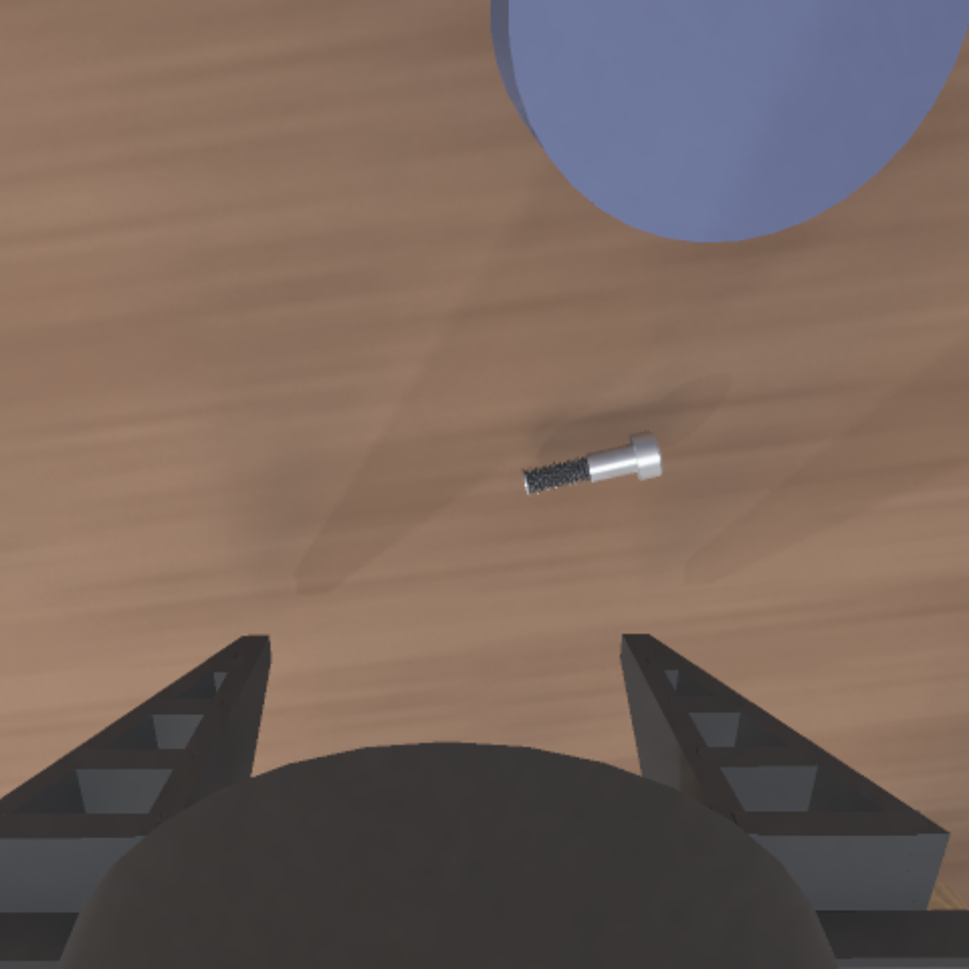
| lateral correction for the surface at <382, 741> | left |
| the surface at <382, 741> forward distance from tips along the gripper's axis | 0.006 meters |
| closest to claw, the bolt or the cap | the bolt |
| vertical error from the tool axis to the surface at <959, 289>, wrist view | up by 0.050 meters |
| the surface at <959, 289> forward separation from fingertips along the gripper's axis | 0.005 meters |
